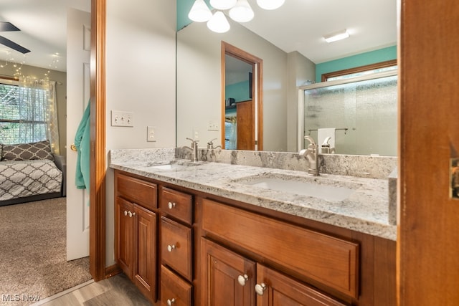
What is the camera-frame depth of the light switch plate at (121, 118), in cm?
165.2
